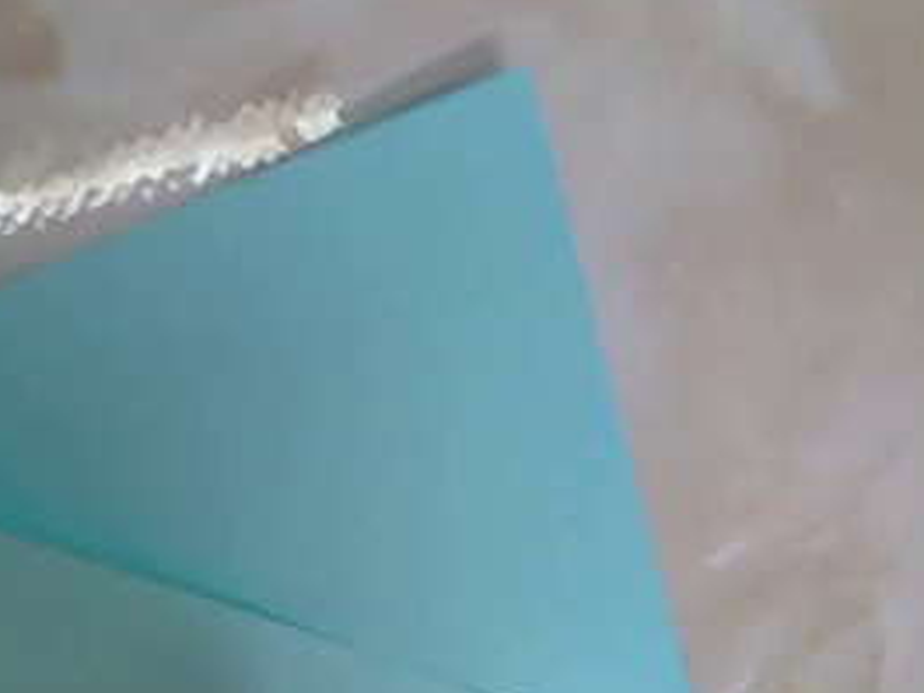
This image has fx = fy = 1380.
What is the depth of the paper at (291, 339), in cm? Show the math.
Physical size ≈ 3.3 cm
Opposite edges: (206, 594), (364, 126)
Apparent size = √((364 − 206)² + (594 − 126)²) = 494 px
Distance from the camera = focal length × physical size ÷ apparent size = 1380 × 3.3 ÷ 494 = 9.2 cm
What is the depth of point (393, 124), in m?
0.093
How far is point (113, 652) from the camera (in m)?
0.087
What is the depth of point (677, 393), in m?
0.111
